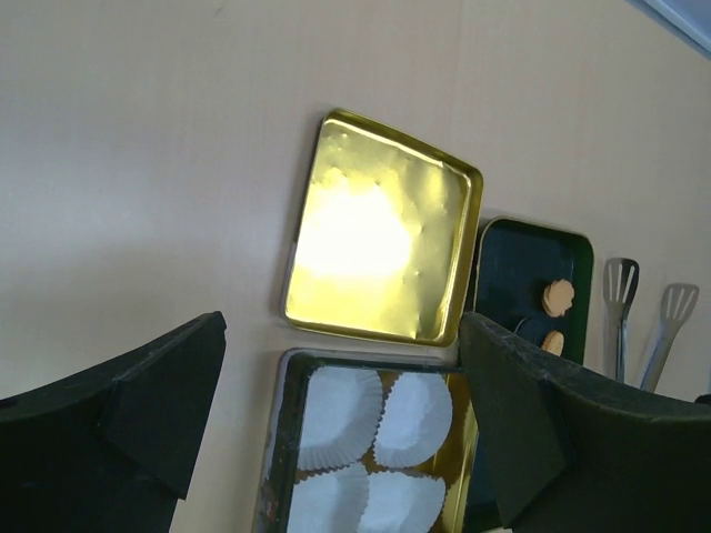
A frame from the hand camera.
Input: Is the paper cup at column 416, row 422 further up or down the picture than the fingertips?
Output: down
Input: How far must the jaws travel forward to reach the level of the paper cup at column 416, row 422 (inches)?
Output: 2.3
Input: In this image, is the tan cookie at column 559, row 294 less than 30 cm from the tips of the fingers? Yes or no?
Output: no
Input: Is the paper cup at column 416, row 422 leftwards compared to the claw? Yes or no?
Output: no
